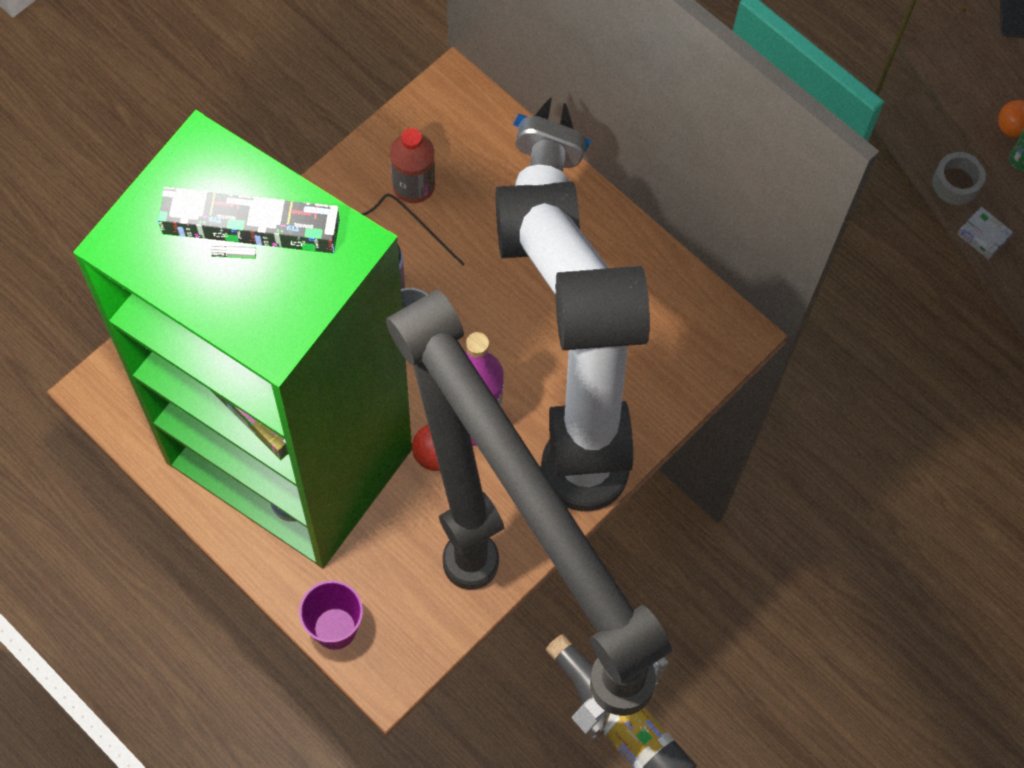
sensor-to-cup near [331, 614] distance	2.6 m
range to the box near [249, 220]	2.1 m
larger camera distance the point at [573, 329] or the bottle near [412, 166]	the bottle near [412, 166]
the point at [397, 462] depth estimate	2.7 m
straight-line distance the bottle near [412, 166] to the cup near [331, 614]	0.7 m
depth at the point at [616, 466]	2.6 m
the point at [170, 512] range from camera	2.7 m
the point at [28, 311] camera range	3.8 m
